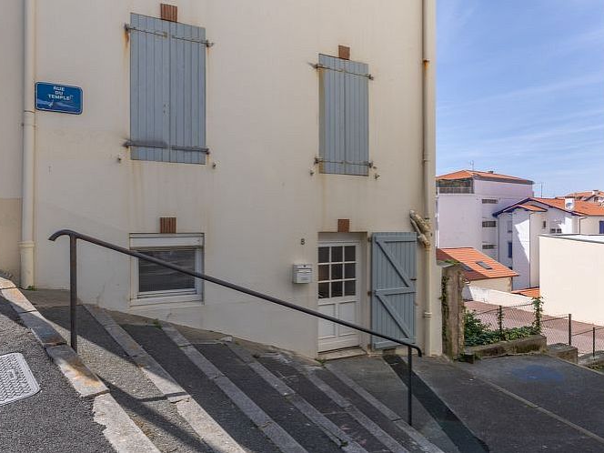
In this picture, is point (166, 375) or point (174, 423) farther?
point (166, 375)

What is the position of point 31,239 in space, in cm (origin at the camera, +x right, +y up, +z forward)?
(-278, -14, 482)

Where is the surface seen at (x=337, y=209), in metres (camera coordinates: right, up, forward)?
(0.50, 0.24, 6.70)

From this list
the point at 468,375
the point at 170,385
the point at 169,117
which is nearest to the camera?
the point at 170,385

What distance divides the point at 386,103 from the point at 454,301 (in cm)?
337

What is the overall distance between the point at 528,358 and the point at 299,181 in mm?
5111

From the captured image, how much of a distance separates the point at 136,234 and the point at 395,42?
16.1 ft

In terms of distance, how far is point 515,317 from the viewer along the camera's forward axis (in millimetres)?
18827

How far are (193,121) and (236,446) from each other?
4.02 m

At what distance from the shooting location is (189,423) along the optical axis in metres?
2.75

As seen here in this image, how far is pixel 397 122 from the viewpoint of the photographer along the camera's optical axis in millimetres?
7332

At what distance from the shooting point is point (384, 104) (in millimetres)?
7207

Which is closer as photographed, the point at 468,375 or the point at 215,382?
the point at 215,382

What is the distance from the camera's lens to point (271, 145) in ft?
20.3

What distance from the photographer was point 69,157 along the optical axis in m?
5.00

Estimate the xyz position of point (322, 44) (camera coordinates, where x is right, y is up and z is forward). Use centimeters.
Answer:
(29, 258, 663)

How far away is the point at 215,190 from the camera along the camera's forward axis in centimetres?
577

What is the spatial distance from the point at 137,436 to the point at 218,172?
12.8 ft

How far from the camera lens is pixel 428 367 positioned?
6766 mm

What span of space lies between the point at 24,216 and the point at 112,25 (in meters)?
2.29

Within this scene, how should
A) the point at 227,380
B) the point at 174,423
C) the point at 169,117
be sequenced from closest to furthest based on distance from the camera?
the point at 174,423
the point at 227,380
the point at 169,117

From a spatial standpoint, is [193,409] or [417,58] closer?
[193,409]

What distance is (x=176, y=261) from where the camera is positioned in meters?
5.62
